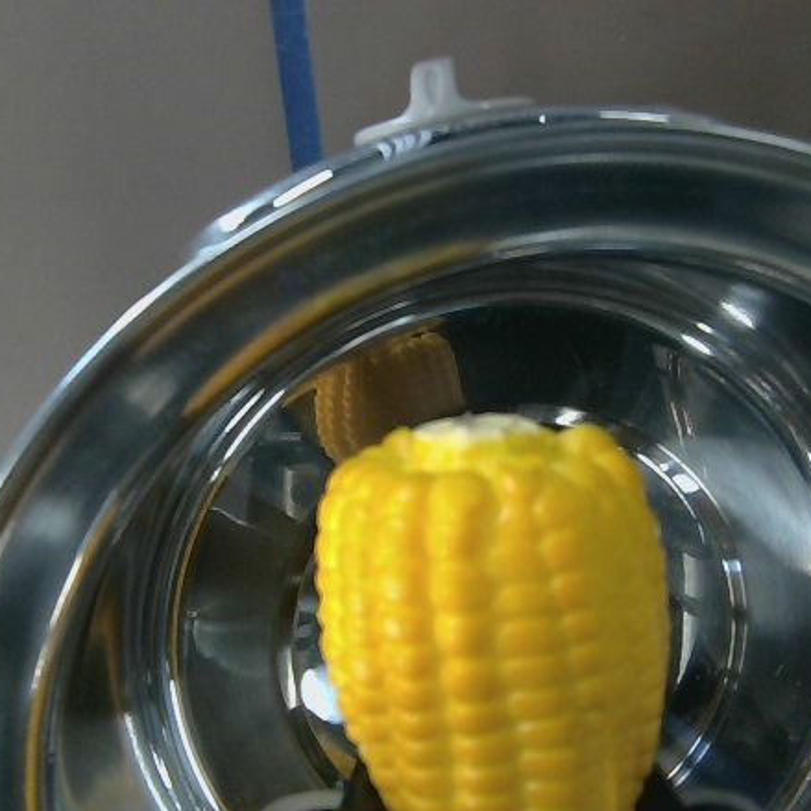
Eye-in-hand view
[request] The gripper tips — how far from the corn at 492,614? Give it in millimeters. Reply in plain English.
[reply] From the fingertips, the distance to the corn at 492,614 comes to 54 millimeters.
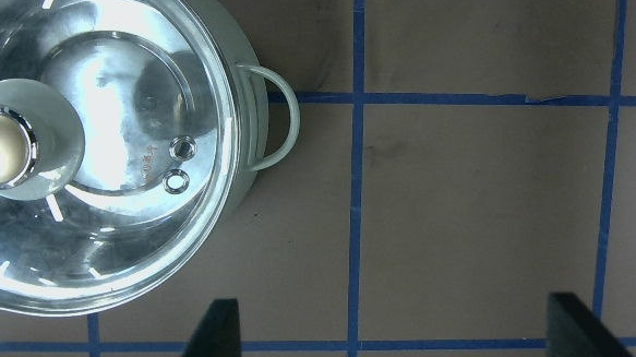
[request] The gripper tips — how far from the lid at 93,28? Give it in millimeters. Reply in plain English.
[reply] From the fingertips, the distance to the lid at 93,28 comes to 336 millimeters.
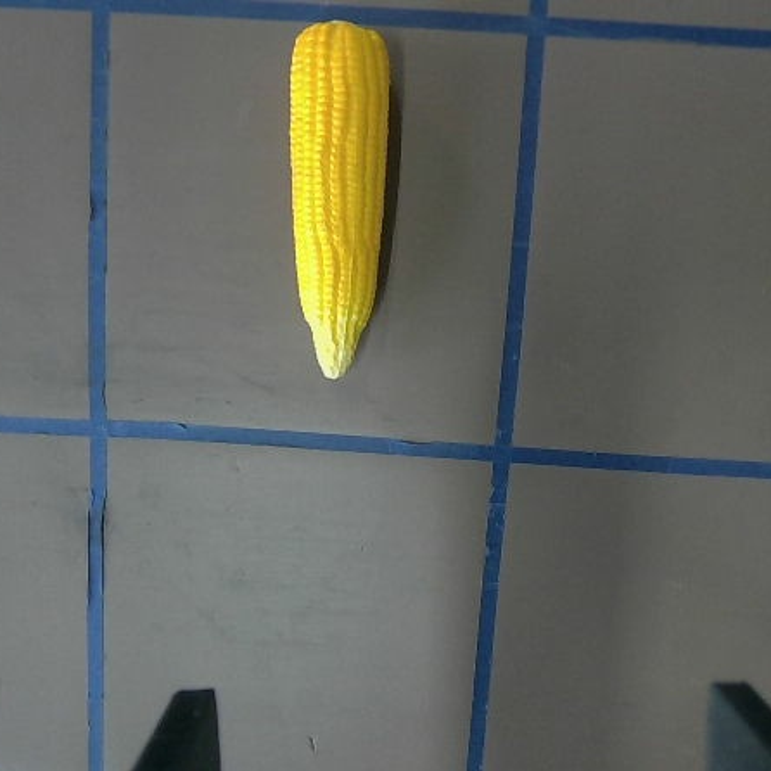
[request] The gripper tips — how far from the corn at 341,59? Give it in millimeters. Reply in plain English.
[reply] From the fingertips, the distance to the corn at 341,59 comes to 346 millimeters.
